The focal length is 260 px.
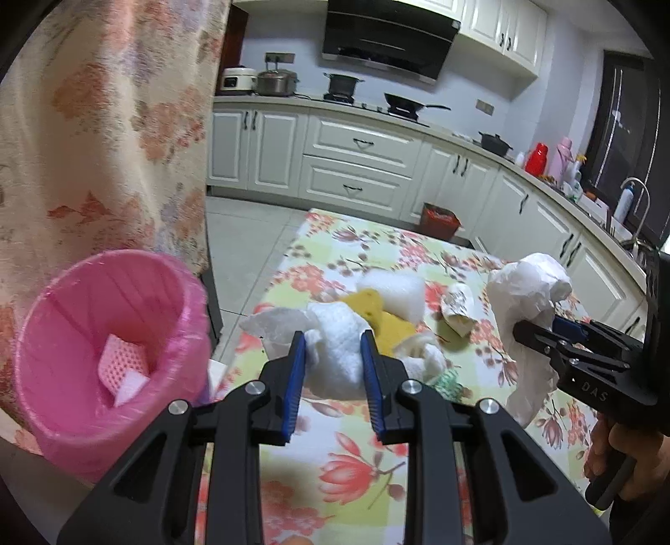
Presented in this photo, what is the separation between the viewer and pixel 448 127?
1.713m

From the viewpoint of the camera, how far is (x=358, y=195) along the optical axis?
5.496 ft

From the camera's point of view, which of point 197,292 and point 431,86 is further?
point 431,86

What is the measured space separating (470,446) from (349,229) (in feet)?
1.513

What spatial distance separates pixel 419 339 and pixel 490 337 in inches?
7.09

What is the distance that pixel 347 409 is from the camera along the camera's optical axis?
0.759ft

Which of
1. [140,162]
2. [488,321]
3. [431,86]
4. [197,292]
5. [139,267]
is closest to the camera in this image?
[197,292]

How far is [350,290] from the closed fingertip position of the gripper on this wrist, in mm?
235

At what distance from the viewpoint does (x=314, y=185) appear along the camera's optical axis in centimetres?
166.4

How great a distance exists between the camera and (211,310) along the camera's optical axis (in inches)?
30.67

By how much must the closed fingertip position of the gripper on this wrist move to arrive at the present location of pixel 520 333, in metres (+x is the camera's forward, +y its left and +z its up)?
(0.030, -0.147, -0.011)

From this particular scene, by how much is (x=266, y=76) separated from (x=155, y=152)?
4.932 ft

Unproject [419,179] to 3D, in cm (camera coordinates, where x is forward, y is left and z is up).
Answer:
(154.6, -56.6, 63.3)

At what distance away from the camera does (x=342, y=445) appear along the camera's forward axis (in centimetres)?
20.1

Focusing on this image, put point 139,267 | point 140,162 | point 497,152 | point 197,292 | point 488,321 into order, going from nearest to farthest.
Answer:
point 197,292
point 139,267
point 140,162
point 488,321
point 497,152

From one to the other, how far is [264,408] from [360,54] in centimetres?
215.0

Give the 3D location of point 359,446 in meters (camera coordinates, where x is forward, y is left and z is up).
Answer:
(0.202, -0.025, -0.159)

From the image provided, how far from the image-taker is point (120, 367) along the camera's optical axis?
9.61 inches

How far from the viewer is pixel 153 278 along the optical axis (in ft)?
0.825

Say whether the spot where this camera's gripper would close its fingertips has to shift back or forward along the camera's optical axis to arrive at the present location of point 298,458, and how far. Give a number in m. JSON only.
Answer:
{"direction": "forward", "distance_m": 0.055}

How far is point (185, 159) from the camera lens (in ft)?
1.360

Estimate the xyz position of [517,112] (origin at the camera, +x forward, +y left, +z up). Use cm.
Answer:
(136.8, -148.5, 131.4)

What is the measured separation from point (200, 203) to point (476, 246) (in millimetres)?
1744

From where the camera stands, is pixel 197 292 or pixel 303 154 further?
pixel 303 154

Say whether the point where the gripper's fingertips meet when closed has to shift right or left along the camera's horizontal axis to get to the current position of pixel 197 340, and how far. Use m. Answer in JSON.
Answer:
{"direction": "left", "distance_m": 0.105}

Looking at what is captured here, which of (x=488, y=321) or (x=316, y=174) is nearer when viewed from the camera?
(x=488, y=321)

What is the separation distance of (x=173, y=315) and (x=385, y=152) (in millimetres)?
1545
